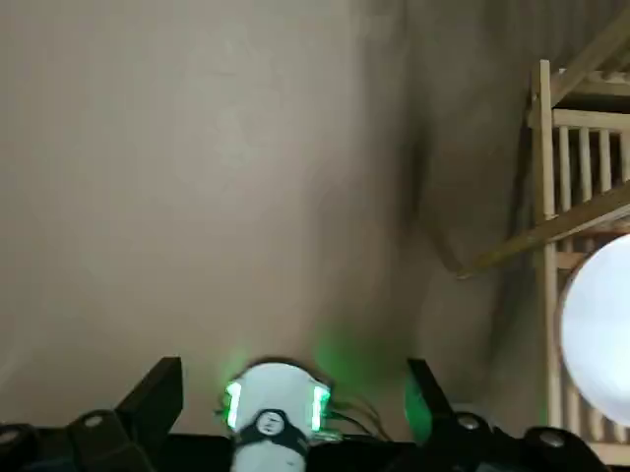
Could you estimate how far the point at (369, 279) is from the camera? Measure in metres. The point at (369, 279) sits 0.581 m from the camera.
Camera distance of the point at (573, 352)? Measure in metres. From the lens, the point at (573, 352) is about 0.353 m away.
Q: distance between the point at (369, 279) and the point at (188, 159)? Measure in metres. The point at (188, 159) lies at a distance from the point at (369, 279) of about 0.308 m.
